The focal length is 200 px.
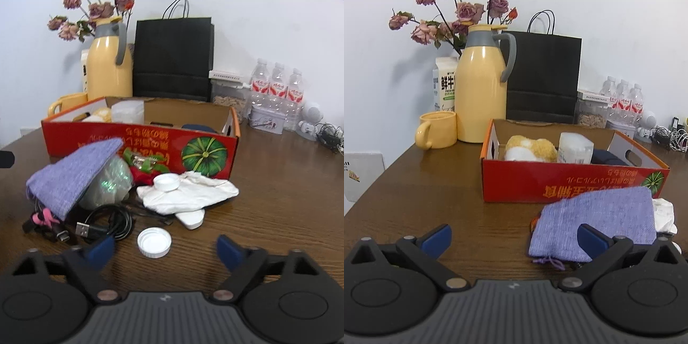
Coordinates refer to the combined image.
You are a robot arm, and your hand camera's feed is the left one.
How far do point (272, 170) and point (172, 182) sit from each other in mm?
207

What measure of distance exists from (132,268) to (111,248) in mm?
48

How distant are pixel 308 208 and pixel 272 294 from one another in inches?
9.67

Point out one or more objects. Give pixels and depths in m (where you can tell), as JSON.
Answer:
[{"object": "bench", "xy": [285, 211], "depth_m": 0.225}, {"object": "red box", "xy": [139, 154]}, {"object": "crumpled white cloth", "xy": [192, 193], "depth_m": 0.214}]

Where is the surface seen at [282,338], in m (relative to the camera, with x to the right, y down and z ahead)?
(0.029, 0.041, 0.030)

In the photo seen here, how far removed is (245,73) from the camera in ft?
1.961

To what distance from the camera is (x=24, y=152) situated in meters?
0.354

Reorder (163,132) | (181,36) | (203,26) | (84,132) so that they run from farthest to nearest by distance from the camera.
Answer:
(181,36)
(203,26)
(84,132)
(163,132)

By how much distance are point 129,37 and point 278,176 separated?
717mm

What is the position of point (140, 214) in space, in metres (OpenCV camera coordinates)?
(-0.034, 0.046, 0.208)

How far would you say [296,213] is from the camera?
224 mm

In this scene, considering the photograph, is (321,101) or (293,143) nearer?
(293,143)

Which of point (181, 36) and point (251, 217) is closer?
point (251, 217)

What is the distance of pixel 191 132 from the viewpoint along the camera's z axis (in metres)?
0.240

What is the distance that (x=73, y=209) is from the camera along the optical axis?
20.7 centimetres

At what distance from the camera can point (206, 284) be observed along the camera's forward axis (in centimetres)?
14.1

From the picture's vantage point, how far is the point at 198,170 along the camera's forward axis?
0.265 metres

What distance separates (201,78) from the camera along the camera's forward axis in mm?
550
